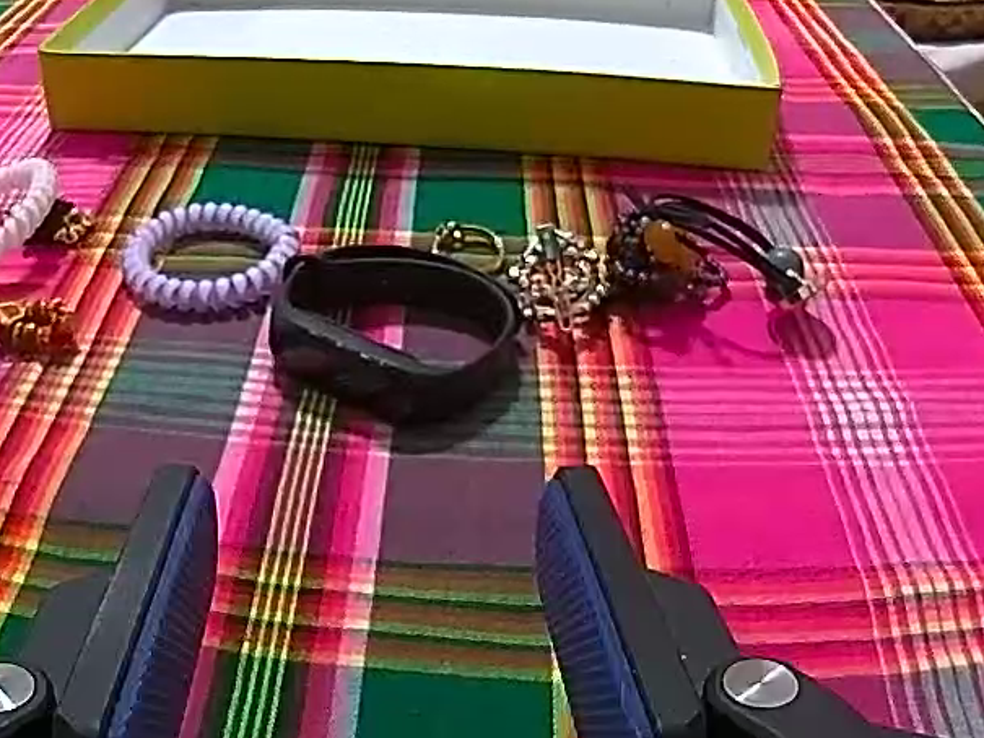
width of the black wristband at pixel (316,345)?
Answer: 0.068 m
